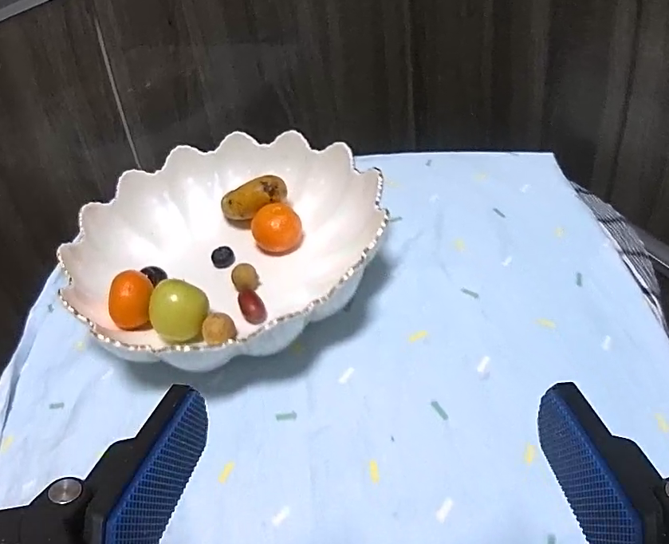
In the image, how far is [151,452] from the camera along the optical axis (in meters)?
0.088

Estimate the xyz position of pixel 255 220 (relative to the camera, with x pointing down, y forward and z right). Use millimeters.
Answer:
(-45, 429, -70)

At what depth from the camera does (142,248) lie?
1.491 feet

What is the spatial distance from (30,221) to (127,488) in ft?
2.011

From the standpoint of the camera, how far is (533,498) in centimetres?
24.9

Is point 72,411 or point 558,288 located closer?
point 72,411

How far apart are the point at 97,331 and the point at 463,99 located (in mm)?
568

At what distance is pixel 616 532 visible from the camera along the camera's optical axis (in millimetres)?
68

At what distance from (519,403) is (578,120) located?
0.356m

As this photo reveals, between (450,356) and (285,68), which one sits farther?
(285,68)

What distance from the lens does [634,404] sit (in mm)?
277

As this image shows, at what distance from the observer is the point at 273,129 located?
2.223 ft

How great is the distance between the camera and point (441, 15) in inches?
24.01

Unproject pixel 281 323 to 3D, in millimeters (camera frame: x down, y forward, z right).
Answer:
(31, 297, -32)

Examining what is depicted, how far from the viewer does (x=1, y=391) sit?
349 mm

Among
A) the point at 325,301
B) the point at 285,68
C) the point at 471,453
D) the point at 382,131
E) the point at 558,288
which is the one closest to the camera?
the point at 471,453

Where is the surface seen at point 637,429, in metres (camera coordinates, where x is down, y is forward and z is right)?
(0.105, 0.264, 0.194)

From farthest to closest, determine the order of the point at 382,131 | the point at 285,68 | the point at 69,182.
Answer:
the point at 382,131, the point at 285,68, the point at 69,182

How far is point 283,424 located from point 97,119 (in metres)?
0.448

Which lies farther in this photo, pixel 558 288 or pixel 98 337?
pixel 558 288

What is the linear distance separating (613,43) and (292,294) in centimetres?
40.1

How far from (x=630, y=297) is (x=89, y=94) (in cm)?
61.1

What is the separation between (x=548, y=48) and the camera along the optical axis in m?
0.479
